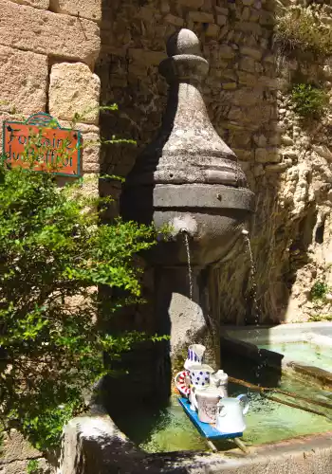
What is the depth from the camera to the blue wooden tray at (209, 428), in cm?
204.1
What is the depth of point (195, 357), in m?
2.588
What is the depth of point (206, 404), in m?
2.154
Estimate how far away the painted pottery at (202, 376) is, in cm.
237.6
